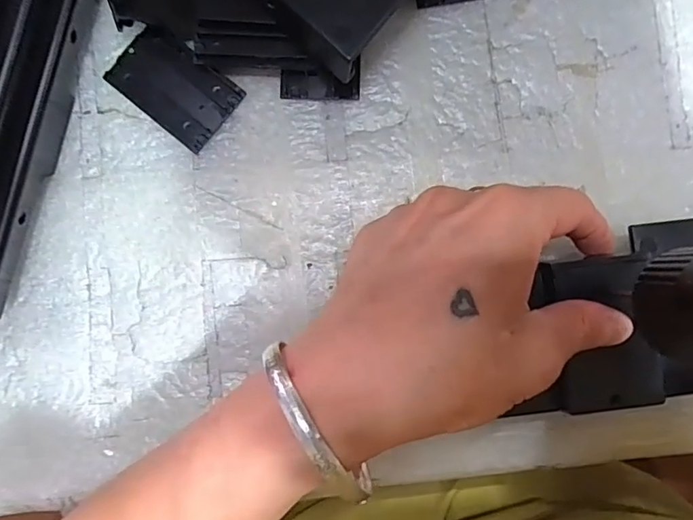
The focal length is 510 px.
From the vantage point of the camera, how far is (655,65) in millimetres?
233

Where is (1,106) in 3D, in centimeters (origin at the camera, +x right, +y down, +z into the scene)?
(-12.9, -5.7, 19.0)

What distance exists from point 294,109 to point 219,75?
36 millimetres

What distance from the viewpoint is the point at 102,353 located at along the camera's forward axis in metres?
0.23

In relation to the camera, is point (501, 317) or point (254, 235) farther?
point (254, 235)

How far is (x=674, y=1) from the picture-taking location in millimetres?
233

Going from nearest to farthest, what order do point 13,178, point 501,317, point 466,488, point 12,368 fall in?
point 501,317 < point 13,178 < point 12,368 < point 466,488

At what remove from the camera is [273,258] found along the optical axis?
22.7 centimetres

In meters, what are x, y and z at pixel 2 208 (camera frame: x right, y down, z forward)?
(-0.136, -0.021, 0.200)

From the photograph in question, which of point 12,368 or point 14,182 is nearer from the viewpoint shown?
point 14,182

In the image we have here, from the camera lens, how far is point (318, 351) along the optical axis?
0.15 m

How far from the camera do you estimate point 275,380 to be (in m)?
0.15

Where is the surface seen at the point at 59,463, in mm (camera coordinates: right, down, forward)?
(-125, 89, 221)

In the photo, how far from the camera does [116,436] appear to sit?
0.728ft

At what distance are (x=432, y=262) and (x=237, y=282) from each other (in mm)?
105

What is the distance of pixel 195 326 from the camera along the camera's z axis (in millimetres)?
226

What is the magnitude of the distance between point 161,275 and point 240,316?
1.60 inches

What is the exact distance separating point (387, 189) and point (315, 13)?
0.08 meters

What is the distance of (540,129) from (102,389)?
0.23 meters

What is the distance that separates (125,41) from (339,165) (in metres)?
0.11

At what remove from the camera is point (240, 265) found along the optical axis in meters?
0.23

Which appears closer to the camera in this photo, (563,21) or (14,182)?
(14,182)

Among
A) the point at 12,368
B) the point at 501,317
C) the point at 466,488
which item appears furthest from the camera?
the point at 466,488
